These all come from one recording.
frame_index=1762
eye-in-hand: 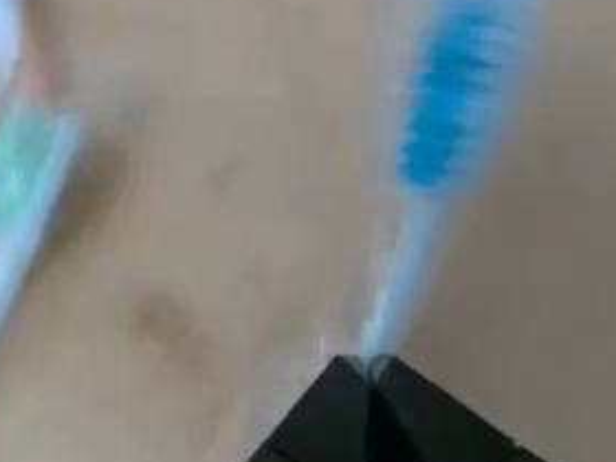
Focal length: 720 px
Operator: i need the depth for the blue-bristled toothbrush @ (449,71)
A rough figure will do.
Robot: 0.13 m.
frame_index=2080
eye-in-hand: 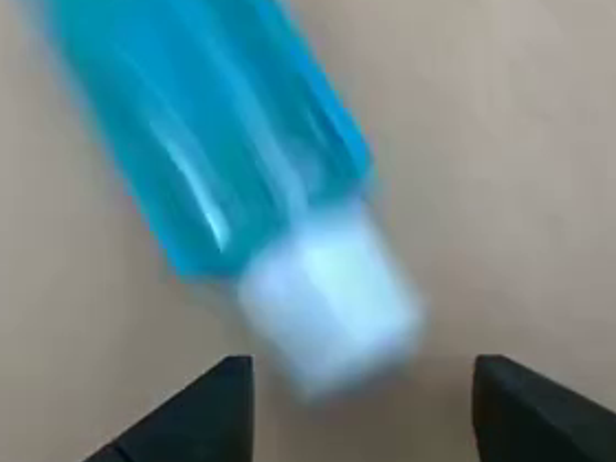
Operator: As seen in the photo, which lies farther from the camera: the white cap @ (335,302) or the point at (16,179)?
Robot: The point at (16,179).
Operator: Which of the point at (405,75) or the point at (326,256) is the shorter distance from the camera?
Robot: The point at (326,256).
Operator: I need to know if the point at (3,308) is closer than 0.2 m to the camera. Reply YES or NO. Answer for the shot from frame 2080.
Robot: YES.
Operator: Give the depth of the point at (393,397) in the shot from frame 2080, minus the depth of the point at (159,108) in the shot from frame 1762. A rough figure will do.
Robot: -0.03 m.
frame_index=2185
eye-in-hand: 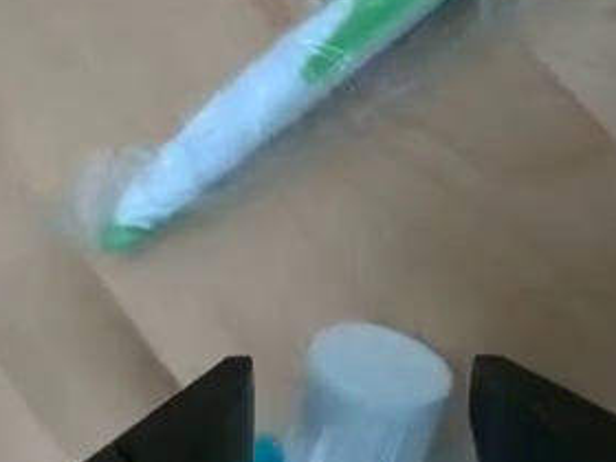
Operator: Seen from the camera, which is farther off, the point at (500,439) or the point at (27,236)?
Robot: The point at (27,236).
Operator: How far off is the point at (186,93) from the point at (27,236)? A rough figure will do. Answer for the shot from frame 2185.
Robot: 0.06 m.
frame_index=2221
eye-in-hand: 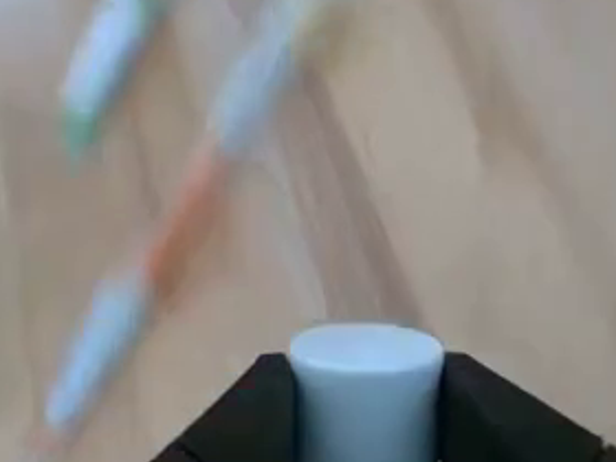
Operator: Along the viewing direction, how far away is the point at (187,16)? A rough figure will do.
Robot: 0.27 m.
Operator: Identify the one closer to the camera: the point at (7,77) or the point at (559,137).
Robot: The point at (559,137).
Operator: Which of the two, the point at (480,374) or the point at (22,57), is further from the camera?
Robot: The point at (22,57).
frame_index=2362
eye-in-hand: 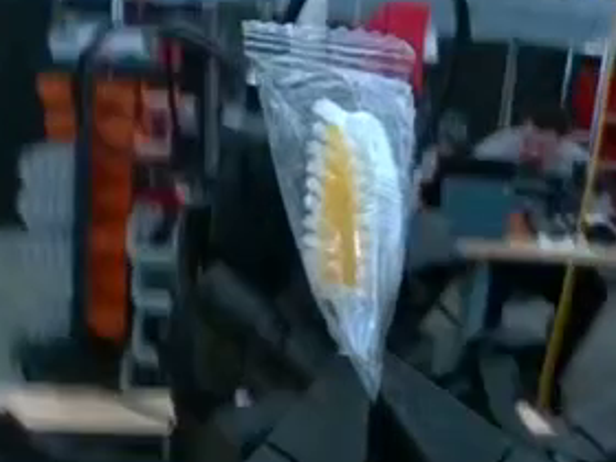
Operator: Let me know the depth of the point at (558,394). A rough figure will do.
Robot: 2.77 m.
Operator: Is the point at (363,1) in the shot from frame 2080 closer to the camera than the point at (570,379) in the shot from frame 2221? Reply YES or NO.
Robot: YES.
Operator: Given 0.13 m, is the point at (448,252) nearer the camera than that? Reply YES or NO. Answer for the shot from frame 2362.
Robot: NO.
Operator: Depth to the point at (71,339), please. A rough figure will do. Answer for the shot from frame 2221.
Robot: 0.25 m.
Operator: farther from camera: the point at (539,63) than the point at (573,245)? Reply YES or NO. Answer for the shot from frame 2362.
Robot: YES.
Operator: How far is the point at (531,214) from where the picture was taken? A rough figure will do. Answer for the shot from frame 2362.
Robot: 2.51 m.
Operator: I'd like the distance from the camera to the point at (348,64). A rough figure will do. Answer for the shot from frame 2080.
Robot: 0.13 m.
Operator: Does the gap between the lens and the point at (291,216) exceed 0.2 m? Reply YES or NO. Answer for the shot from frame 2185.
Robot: NO.
